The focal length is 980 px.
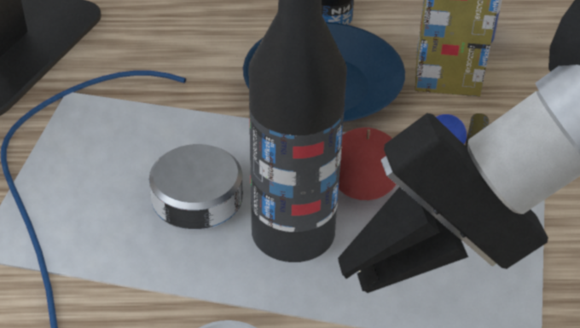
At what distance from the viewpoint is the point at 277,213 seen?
817mm

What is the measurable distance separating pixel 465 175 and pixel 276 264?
0.841 feet

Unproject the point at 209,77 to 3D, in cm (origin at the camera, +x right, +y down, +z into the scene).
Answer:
(-8.6, -9.2, 104.5)

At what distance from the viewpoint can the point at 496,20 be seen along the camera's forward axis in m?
1.078

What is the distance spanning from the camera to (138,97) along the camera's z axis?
3.345 feet

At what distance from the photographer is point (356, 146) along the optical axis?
876 mm

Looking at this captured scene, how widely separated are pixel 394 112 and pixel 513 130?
1.216 ft

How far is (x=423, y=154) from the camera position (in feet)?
2.063

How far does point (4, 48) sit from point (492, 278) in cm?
57.2

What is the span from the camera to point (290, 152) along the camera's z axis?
30.13 inches

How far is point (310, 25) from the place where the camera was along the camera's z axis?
711mm

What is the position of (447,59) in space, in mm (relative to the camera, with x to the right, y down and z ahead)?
(161, -107, 1000)

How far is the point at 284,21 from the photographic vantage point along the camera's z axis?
0.711 metres

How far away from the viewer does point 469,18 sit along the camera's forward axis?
962 millimetres

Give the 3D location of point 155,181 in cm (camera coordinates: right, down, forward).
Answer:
(-12.1, 1.6, 87.7)

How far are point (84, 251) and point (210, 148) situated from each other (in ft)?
0.490
